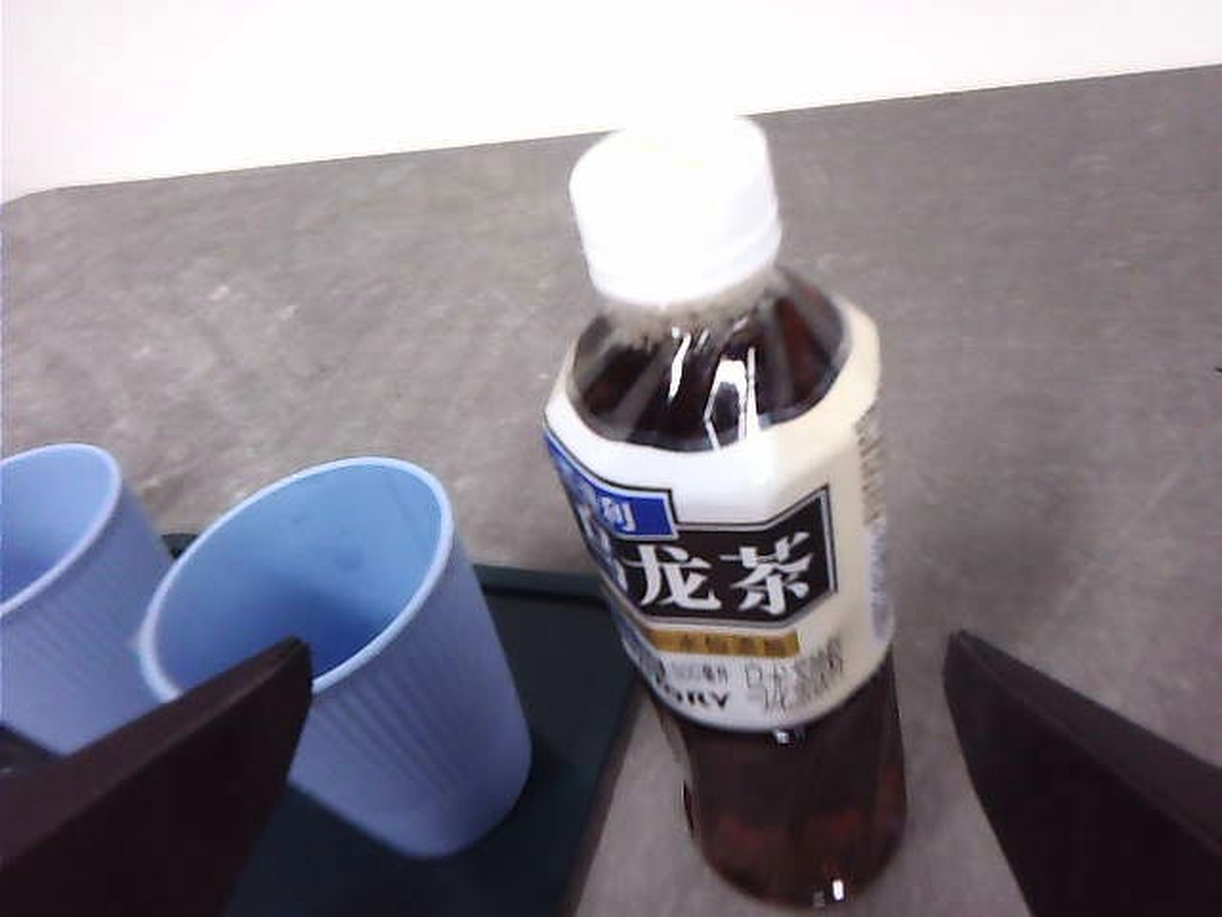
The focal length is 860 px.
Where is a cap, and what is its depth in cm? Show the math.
Position in the image: (673, 199)
Edges: (579, 226), (775, 197)
Apparent size = sqrt((775 - 579)^2 + (226 - 197)^2) = 198 px
Real size: about 2.9 cm
Distance = focal length * real size / apparent size = 860 * 2.9 / 198 = 12.6 cm
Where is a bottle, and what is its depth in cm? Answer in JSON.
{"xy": [711, 434], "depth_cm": 13.3}
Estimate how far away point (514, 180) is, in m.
0.64
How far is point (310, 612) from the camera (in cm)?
27.3
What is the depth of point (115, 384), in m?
0.55
